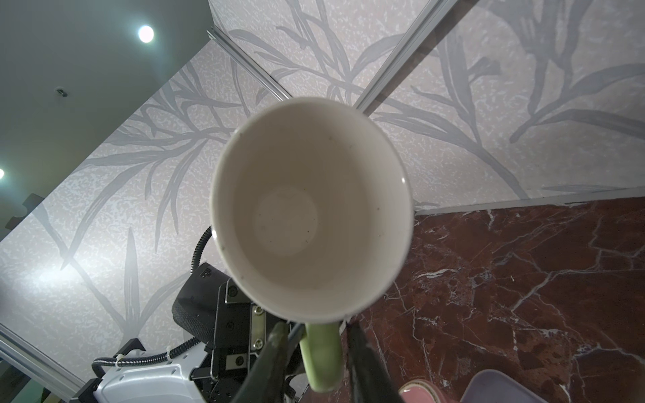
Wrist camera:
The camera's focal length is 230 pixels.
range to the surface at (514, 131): 40.9cm
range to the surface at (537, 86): 33.9cm
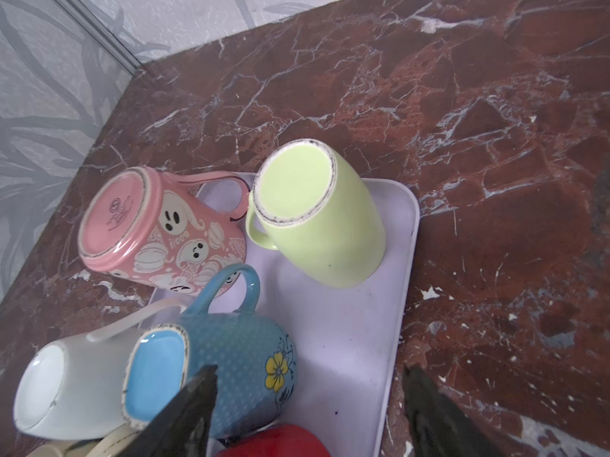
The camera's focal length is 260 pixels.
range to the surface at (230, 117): 39.9cm
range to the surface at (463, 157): 22.9cm
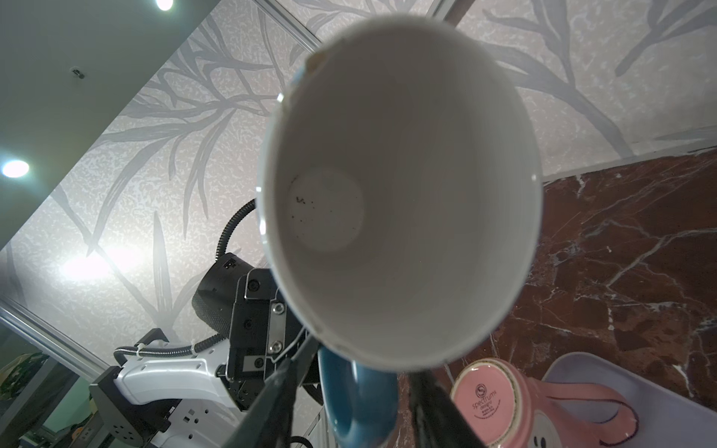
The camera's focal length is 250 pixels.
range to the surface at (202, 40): 71.9cm
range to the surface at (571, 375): 29.4cm
